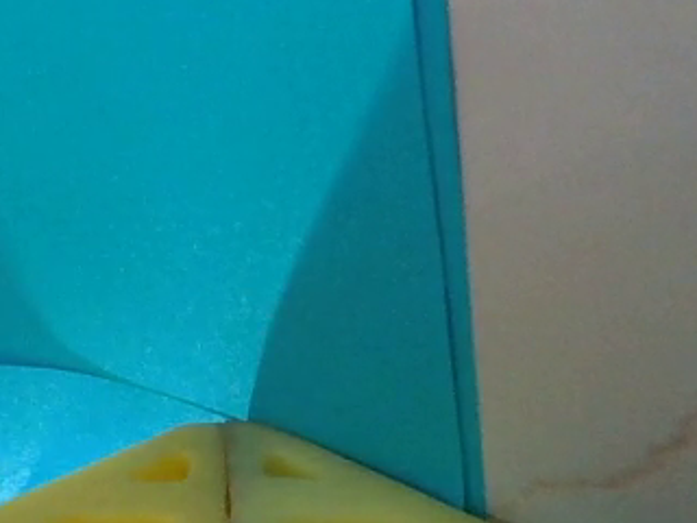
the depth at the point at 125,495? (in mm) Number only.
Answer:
75
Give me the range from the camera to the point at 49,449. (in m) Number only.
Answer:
0.127
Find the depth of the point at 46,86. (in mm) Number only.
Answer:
95
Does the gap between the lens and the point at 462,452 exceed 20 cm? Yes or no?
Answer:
No
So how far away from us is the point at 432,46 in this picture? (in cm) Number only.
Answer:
6.2
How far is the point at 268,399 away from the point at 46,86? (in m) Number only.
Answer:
0.044
